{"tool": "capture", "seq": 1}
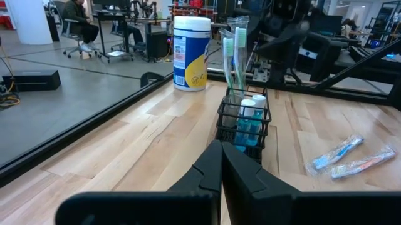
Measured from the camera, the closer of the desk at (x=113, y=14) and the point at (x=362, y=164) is the point at (x=362, y=164).
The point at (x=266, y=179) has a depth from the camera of 6.6 cm.
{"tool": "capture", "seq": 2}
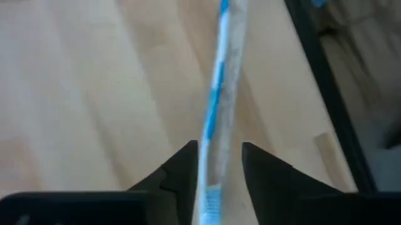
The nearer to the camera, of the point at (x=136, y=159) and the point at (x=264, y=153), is the point at (x=264, y=153).
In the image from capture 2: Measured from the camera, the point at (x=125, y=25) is 18.2 cm away.
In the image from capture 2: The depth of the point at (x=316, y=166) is 23.9 cm.
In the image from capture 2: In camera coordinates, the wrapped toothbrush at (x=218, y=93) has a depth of 20.5 cm.
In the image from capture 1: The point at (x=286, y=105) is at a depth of 61.4 cm.
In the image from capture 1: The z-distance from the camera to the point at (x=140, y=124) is 46.3 cm.
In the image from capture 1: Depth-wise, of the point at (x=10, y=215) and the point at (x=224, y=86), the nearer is the point at (x=10, y=215).
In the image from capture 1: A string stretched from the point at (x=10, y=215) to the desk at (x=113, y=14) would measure 401.8 cm.
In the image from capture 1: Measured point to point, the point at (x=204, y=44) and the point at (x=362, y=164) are 48.7 cm apart.
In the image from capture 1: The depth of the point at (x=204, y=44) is 61.3 cm.
